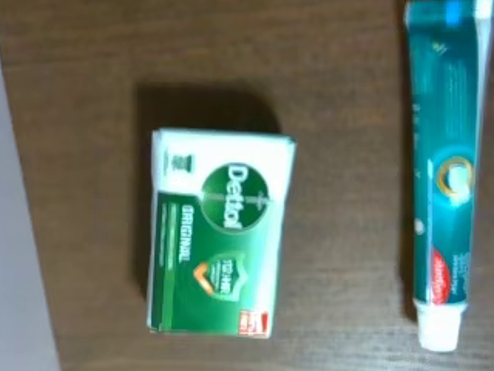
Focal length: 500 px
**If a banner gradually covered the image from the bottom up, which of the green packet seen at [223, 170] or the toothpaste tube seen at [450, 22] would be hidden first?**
the green packet

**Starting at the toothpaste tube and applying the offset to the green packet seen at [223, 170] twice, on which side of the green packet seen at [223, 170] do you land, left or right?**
left

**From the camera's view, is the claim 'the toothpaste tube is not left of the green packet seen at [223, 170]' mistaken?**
no

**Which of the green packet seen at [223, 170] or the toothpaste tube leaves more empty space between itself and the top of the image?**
the green packet

